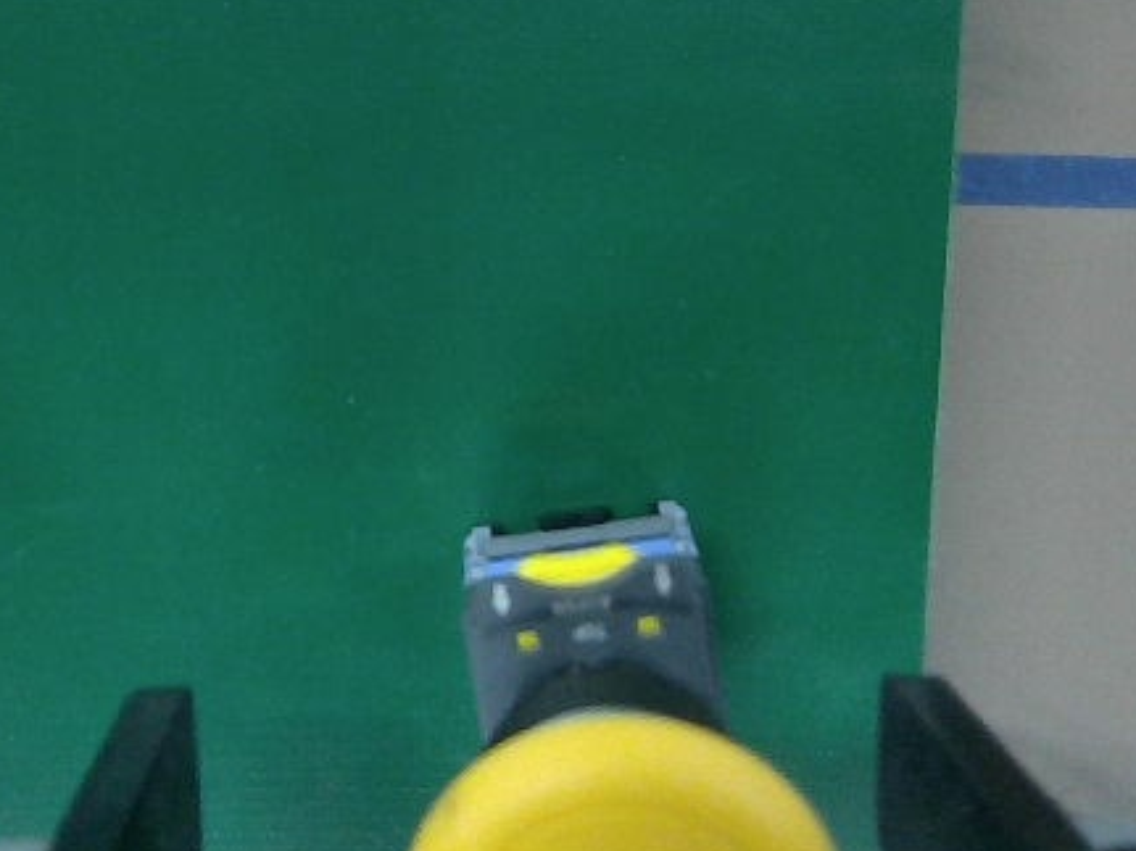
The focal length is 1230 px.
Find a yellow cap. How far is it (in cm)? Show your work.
Position in the image: (607, 810)
Edges: (433, 810), (810, 810)
Size in pixels = 810 - 433 = 377 px
Real size ≈ 4.2 cm
Depth = focal length * real size / size in pixels = 1230 * 4.2 / 377 = 13.7 cm
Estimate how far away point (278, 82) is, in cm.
16.3
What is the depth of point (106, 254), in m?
0.17
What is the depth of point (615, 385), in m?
0.17
